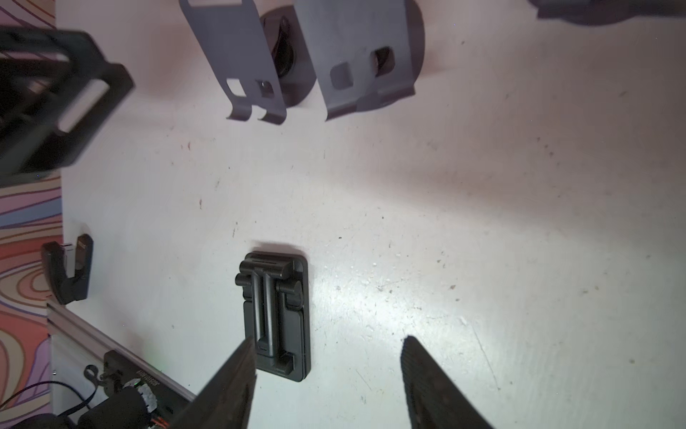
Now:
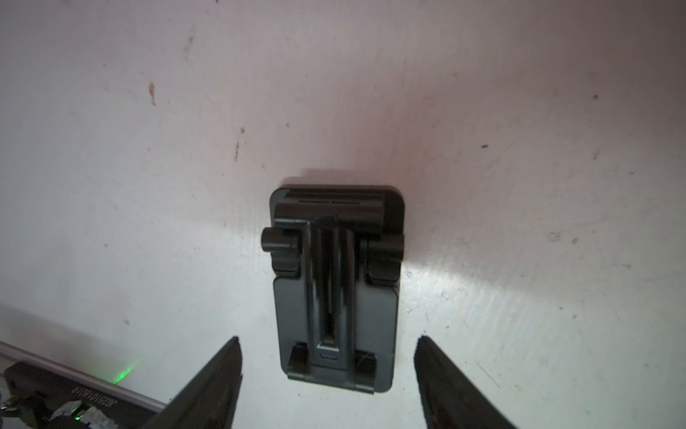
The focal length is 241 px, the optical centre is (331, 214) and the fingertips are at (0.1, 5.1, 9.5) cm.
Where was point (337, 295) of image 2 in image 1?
[268, 313]
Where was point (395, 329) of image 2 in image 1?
[301, 337]
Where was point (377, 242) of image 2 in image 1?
[284, 285]
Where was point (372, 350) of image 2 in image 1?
[291, 351]
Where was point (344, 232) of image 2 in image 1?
[269, 278]
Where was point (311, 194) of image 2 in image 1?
[259, 257]
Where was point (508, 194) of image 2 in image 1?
[354, 263]
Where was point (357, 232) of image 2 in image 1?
[275, 278]
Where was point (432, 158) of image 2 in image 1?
[318, 242]
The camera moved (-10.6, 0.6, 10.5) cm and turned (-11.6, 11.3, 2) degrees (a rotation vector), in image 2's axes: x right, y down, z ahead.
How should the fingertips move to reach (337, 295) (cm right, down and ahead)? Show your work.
In image 1: (268, 313)
Lens distortion: small
Without the rotation = (268, 313) rotated by (11.6, -11.3, -2) degrees = (222, 267)
Shift in x = 222 - 337 = -115 px
Pixels from centre = 222 - 331 = -109 px
Depth = (focal length · move right - pixels from centre · move ahead) / shift = (241 · (-10.6) - (-109) · 10.5) / (-115) = (-2554.6 - (-1144.5)) / (-115) = -1410.1 / (-115) = 12.3 cm
Right of the camera ≈ 0.3 cm
Down from the camera ≈ 3.9 cm
Offset = (right, down, depth) - fingertips = (0.3, 3.9, 12.3) - (0.1, 5.1, 9.5) = (0.2, -1.2, 2.8) cm
Would the fingertips close on that exact spot? no
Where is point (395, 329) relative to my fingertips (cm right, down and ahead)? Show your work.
In image 1: (301, 337)
Lens distortion: small
Without the rotation = (301, 337) rotated by (11.6, -11.3, -2) degrees = (259, 286)
Shift in x = 259 - 395 = -136 px
Pixels from centre = 259 - 331 = -72 px
Depth = (focal length · move right - pixels from centre · move ahead) / shift = (241 · (-10.6) - (-72) · 10.5) / (-136) = (-2554.6 - (-756)) / (-136) = -1798.6 / (-136) = 13.2 cm
Right of the camera ≈ 3.5 cm
Down from the camera ≈ 5.9 cm
Offset = (right, down, depth) - fingertips = (3.5, 5.9, 13.2) - (0.1, 5.1, 9.5) = (3.4, 0.8, 3.7) cm
Would the fingertips close on that exact spot? no
